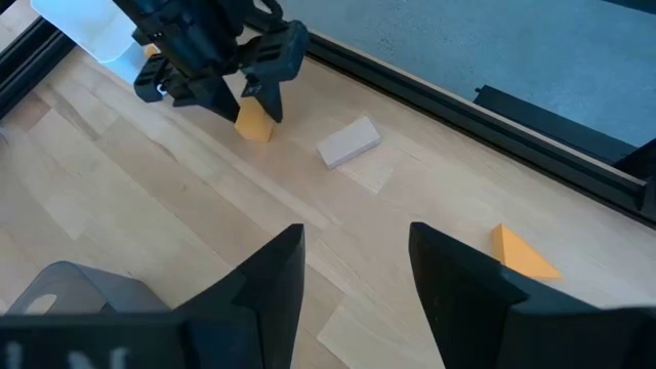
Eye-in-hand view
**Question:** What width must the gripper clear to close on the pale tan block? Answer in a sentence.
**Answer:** The true width of the pale tan block is 1.3 inches.

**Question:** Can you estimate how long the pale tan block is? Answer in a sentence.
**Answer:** The actual length of the pale tan block is close to 2.5 inches.

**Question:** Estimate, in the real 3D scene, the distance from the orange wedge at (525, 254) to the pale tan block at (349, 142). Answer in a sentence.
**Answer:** A straight line from the orange wedge to the pale tan block would be 7.4 inches long.

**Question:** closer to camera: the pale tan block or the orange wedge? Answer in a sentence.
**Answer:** Between the pale tan block and the orange wedge, the one that comes first in depth is the orange wedge.

